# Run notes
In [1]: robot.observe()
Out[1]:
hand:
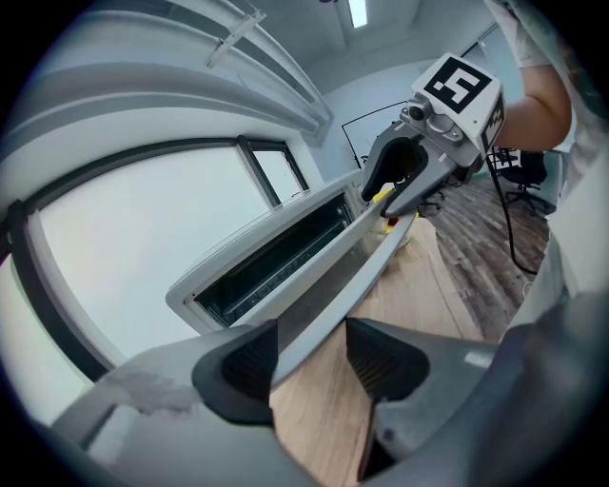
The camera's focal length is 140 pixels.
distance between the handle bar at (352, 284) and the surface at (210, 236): 105.5 cm
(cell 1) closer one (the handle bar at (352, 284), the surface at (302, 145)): the handle bar at (352, 284)
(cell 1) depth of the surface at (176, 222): 69.9 cm
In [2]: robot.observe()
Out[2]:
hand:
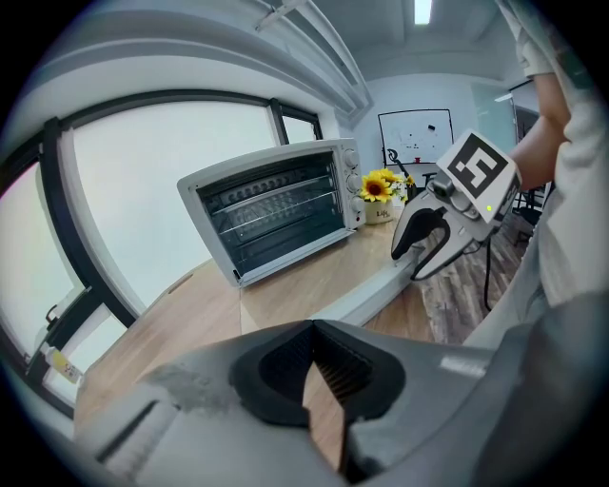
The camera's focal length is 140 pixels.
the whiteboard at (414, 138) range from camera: 165.5 cm
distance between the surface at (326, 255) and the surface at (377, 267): 13.4 cm
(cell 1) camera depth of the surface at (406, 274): 32.5 cm
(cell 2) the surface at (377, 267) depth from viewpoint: 28.8 cm
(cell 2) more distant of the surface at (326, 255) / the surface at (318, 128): the surface at (318, 128)
